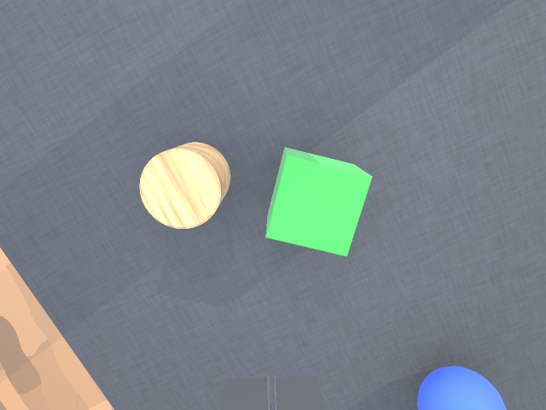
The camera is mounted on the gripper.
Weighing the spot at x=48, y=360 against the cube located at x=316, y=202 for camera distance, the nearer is the cube located at x=316, y=202.
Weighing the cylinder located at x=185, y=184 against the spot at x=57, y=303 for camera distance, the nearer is the cylinder located at x=185, y=184.
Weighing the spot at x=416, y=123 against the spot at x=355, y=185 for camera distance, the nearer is the spot at x=355, y=185.
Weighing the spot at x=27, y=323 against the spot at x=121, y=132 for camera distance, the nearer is the spot at x=121, y=132.
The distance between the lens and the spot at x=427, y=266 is 20 centimeters.
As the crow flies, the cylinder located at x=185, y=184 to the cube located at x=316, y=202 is 6 centimeters.
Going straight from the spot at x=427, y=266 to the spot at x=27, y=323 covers 23 centimeters.
